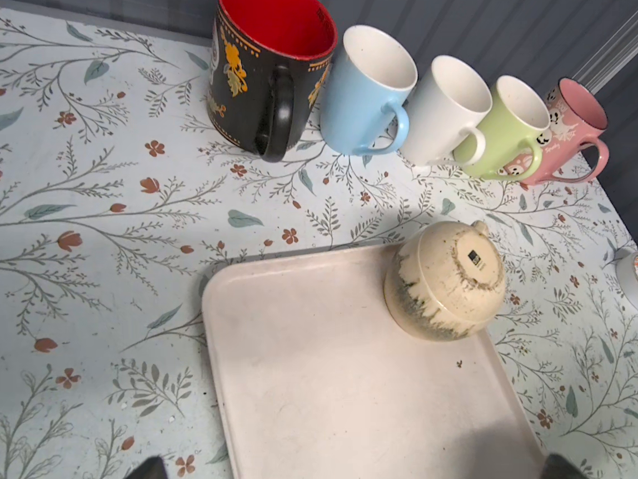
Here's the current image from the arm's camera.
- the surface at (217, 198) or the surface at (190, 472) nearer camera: The surface at (190, 472).
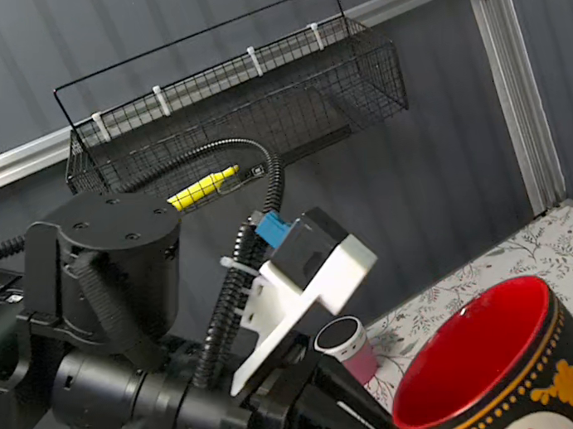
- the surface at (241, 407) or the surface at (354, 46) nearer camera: The surface at (241, 407).
